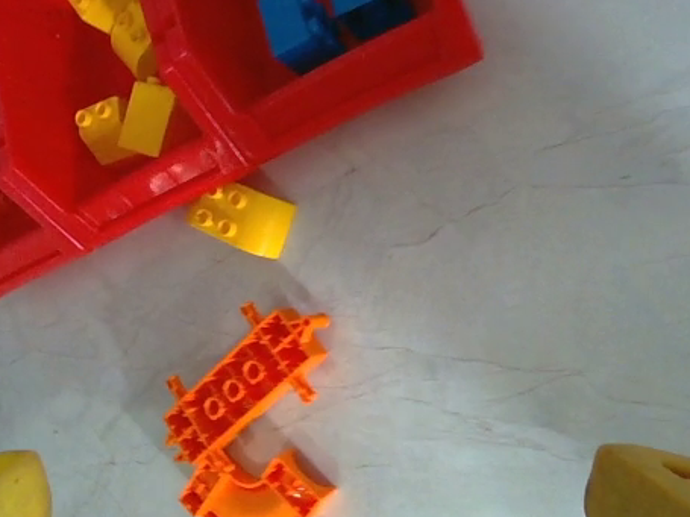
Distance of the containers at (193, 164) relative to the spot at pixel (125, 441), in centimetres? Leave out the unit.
18.3

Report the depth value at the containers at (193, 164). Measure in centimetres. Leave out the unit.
30.2

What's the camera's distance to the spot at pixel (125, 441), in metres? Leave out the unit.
0.363

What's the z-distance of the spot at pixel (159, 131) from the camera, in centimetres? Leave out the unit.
31.9

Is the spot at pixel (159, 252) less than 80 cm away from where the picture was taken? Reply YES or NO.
YES

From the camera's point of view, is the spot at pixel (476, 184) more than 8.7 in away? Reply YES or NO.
YES

